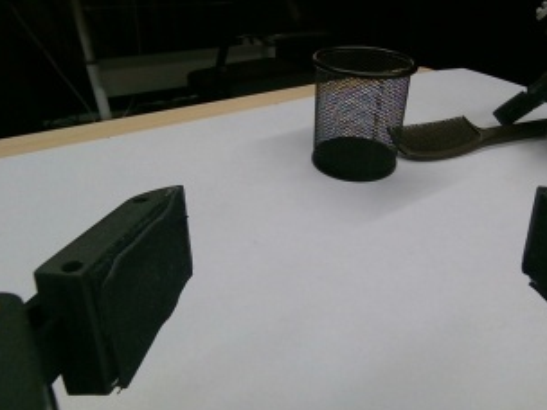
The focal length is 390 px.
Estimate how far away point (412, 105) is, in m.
0.538
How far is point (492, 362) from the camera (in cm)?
21.3
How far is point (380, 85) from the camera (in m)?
0.308
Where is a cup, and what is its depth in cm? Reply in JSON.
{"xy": [362, 74], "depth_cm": 29.9}
